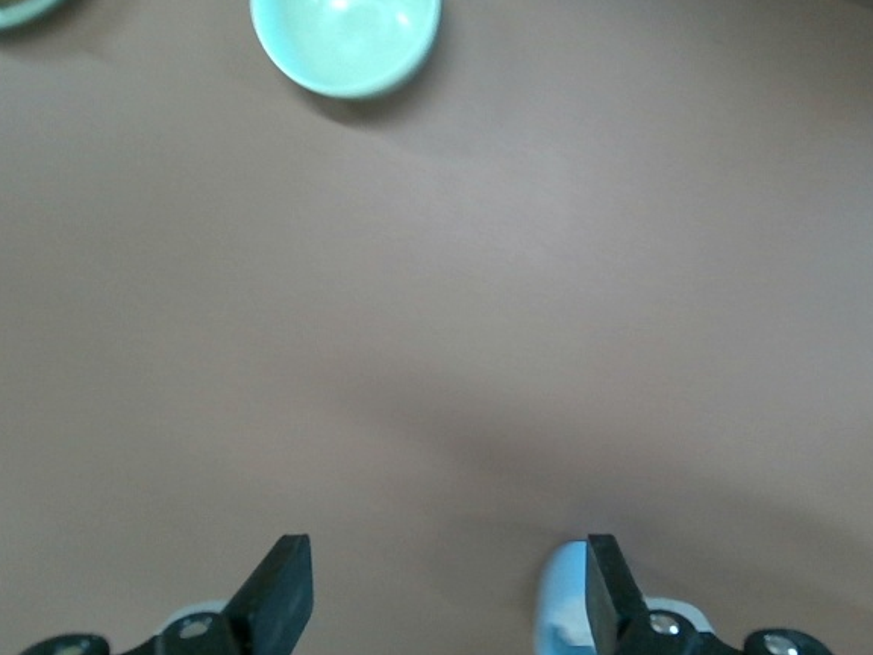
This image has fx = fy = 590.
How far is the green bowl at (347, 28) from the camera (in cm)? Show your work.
True size ≈ 13.1 cm
Edge pixels: (256, 31), (435, 31)
Size in the image = 435 - 256 = 179 px
Distance = focal length × true size / size in the image = 590 × 13.1 / 179 = 43.2 cm
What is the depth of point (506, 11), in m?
0.460
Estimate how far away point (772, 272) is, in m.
0.468
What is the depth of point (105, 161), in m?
0.485
